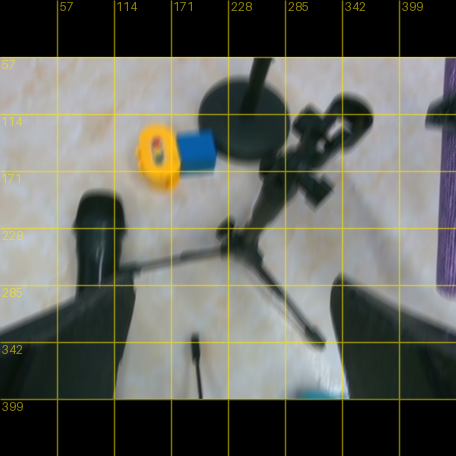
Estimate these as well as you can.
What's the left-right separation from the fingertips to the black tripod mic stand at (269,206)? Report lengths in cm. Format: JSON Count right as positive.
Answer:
{"right_cm": 2.7}
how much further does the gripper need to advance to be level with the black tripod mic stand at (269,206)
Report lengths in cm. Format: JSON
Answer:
{"estimate_cm": 8.7}
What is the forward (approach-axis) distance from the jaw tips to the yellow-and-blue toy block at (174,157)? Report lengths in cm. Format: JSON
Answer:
{"estimate_cm": 21.8}
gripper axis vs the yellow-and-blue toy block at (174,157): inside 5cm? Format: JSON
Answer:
{"estimate": false}
